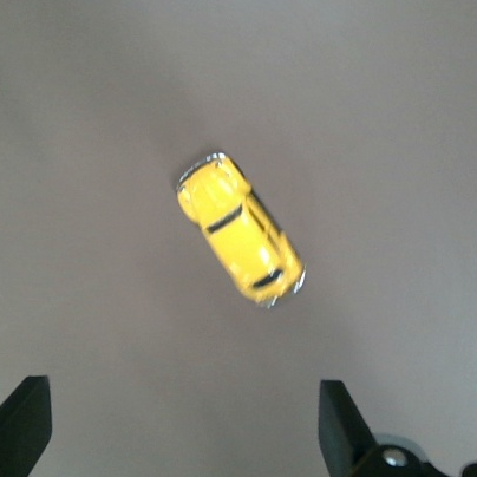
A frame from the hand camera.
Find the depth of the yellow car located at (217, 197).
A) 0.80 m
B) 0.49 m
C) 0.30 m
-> C
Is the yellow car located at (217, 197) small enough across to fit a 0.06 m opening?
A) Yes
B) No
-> A
